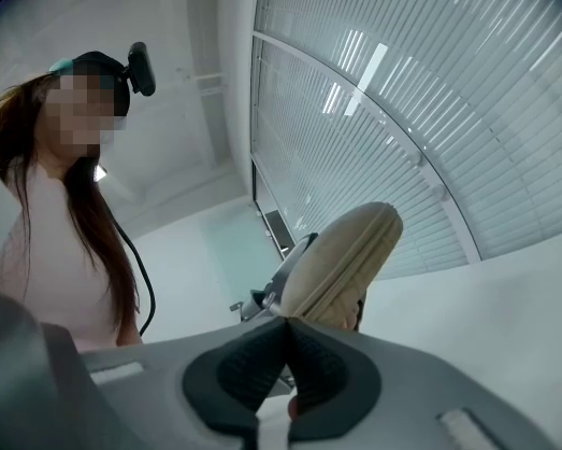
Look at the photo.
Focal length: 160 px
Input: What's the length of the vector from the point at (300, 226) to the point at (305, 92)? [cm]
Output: roughly 86.1 centimetres
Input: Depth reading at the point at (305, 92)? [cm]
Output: I'd estimate 62.3 centimetres.
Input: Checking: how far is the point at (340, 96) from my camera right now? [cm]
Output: 47.6 centimetres or so.
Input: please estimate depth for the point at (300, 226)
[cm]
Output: Its depth is about 122.2 centimetres.
